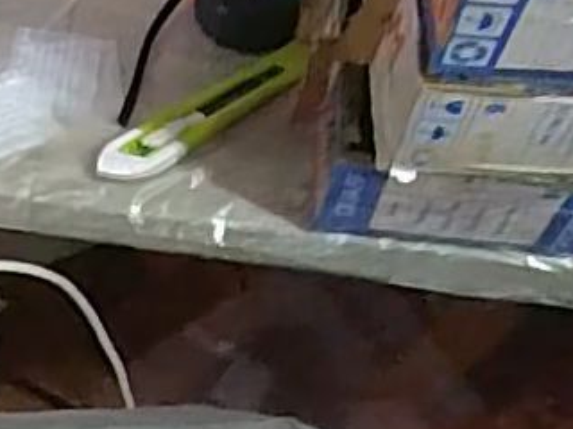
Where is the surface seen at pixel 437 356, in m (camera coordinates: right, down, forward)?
(0.209, 0.198, 1.496)

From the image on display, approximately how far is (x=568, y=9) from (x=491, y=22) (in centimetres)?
3.1

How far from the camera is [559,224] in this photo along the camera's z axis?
1.981 feet

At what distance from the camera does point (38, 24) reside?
0.689 m

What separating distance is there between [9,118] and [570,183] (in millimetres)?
330

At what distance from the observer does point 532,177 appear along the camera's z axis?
0.554m

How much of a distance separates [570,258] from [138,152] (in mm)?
262

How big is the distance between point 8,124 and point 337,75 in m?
0.205

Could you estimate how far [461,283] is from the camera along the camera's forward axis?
0.655 meters

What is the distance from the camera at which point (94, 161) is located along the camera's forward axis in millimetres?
626

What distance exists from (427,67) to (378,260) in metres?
0.189

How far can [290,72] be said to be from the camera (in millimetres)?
676

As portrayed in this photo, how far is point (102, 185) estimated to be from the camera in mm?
627

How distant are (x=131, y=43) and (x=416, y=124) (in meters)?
0.239

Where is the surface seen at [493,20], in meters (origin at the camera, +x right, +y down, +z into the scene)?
(0.085, -0.081, 0.450)

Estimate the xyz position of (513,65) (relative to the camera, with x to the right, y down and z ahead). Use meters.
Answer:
(0.100, -0.066, 0.479)

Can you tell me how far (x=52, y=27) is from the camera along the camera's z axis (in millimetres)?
687

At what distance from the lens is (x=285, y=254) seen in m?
0.642
